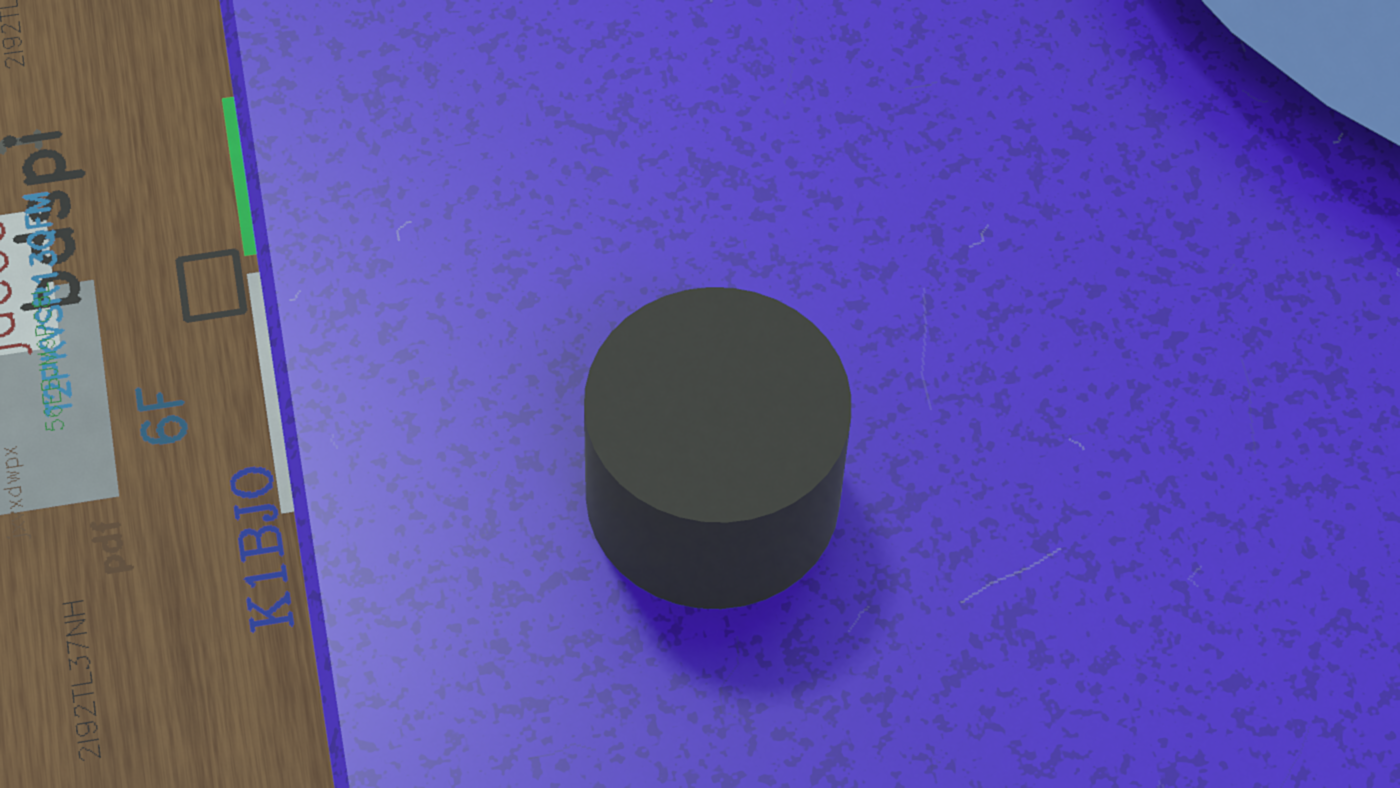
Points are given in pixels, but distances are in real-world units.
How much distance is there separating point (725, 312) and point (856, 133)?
0.057 meters

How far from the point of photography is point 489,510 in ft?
1.480

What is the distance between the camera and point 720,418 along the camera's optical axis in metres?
0.429

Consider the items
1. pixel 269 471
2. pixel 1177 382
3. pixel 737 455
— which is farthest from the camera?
pixel 269 471

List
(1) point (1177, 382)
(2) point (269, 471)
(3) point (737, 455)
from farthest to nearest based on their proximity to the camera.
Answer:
(2) point (269, 471) > (1) point (1177, 382) > (3) point (737, 455)

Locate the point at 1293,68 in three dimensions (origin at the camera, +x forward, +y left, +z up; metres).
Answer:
(0.472, -0.086, 0.047)

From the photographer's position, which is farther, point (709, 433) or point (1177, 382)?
point (1177, 382)

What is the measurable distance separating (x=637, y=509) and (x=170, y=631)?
42.41 inches

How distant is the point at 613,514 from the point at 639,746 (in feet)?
0.102

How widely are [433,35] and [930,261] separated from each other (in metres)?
0.083

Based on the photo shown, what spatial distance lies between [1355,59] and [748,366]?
108mm

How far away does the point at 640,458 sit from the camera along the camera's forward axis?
42.6 cm

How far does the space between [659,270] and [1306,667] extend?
0.351 feet

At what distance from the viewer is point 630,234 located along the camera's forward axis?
0.473 meters

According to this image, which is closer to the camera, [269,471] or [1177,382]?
[1177,382]

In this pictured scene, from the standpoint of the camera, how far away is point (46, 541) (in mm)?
1494

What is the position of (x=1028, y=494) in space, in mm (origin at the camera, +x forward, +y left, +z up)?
(454, -46, -14)

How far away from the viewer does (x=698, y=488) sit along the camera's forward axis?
424mm

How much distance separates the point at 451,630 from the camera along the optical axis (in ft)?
1.451

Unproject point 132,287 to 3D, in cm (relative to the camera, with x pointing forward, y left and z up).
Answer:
(156.0, 27.0, 5.1)

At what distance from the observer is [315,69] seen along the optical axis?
0.486 m

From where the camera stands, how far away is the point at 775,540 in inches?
16.94
